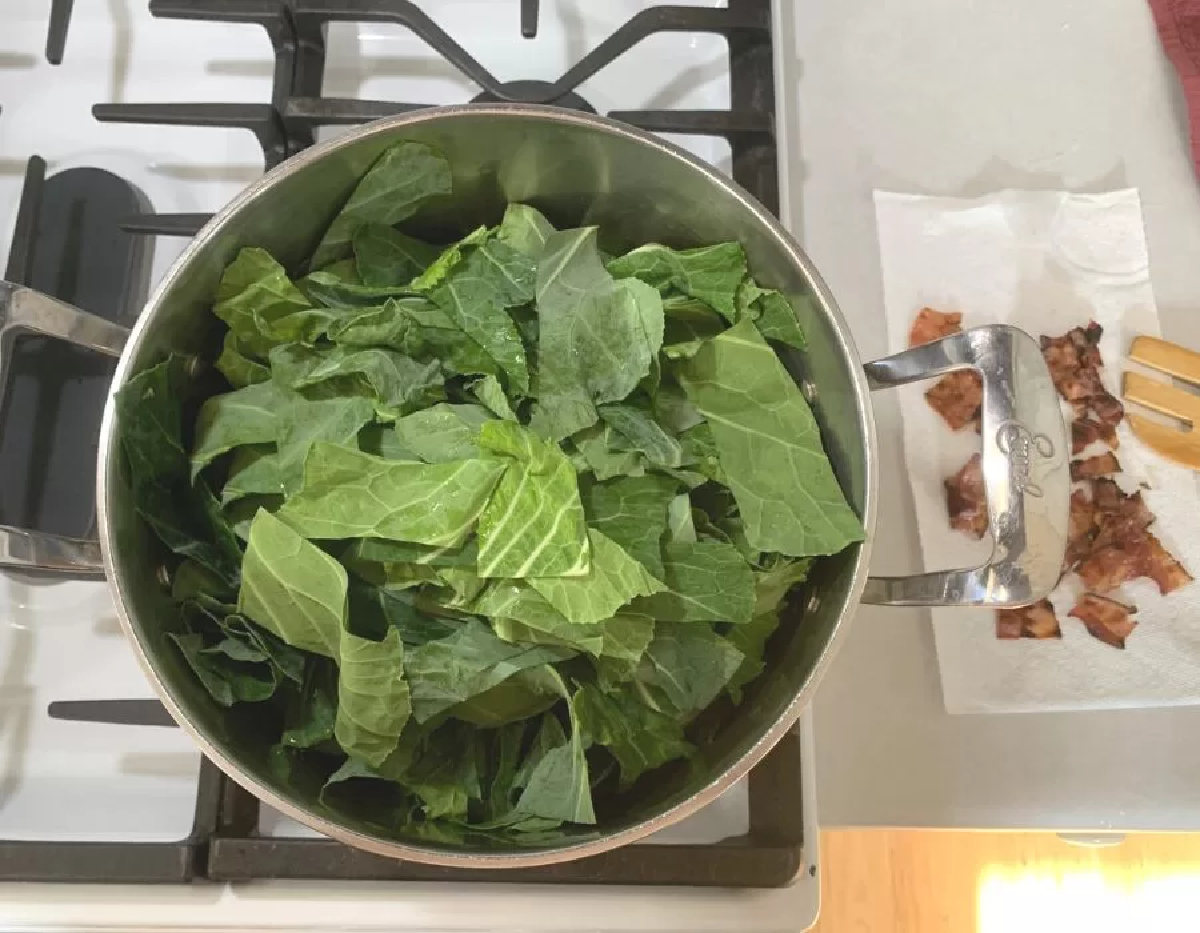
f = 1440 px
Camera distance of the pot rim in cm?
48.9
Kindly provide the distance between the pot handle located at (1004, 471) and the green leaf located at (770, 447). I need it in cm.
8.8
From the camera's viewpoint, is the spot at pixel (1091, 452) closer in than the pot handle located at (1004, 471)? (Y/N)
N
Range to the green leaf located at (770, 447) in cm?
54.3
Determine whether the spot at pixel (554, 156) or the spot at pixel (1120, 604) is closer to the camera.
spot at pixel (554, 156)
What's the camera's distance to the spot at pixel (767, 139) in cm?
63.5
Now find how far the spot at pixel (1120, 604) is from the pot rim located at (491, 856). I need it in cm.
35.5
